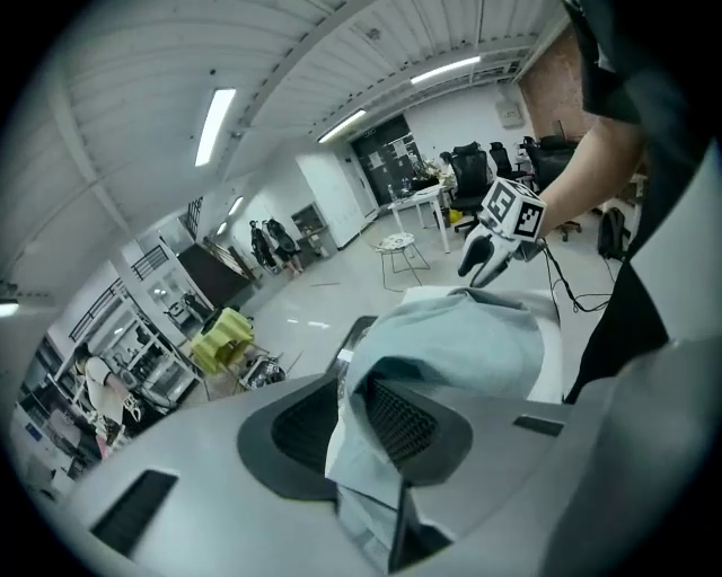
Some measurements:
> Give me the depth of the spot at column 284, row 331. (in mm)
2148
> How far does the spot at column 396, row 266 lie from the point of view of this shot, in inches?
89.1
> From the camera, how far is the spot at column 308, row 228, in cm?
401.0
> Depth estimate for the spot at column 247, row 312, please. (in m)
3.107
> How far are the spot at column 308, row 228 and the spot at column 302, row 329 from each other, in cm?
289.7
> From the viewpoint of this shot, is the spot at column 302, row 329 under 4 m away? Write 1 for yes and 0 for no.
1
